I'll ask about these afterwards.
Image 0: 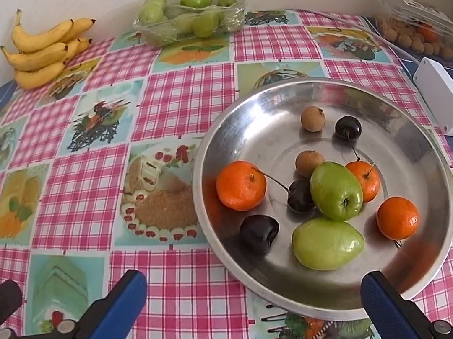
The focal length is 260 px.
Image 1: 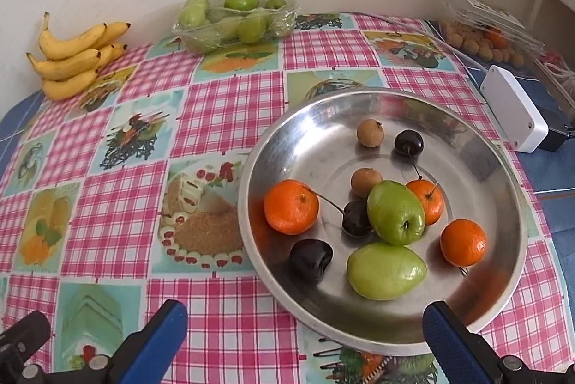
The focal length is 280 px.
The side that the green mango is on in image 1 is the right.
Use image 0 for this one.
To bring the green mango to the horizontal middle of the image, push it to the left.
